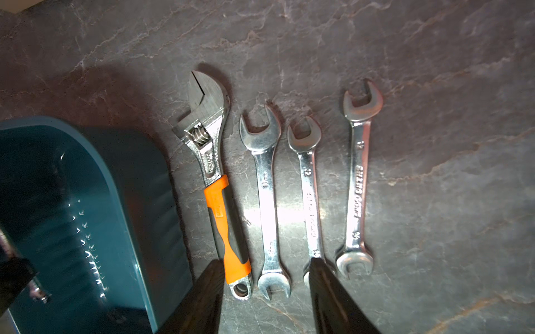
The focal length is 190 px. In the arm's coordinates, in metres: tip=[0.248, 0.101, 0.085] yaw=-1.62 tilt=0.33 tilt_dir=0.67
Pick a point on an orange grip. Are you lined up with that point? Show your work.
Orange grip: at (216, 202)
Going straight down, the gripper lands at: (284, 205)
Error right in the image ≈ -0.057 m
Error up in the image ≈ 0.004 m
Image right, in the arm's axes = (cos(yaw), sin(yaw)) = (cos(-1.62), sin(-1.62)) = (-0.049, -0.999)
Image up, in the arm's axes = (-sin(yaw), cos(yaw)) = (0.999, -0.049)
Move = error right · image right + error up · image up = -0.057 · (-0.049, -0.999) + 0.004 · (0.999, -0.049) = (0.007, 0.057) m
New position = tip + move = (0.248, 0.101) + (0.007, 0.057) = (0.255, 0.158) m
Distance to move = √(0.007² + 0.057²) = 0.057 m
Lined up (within 0.02 m)? 0.057 ≥ 0.02, so no
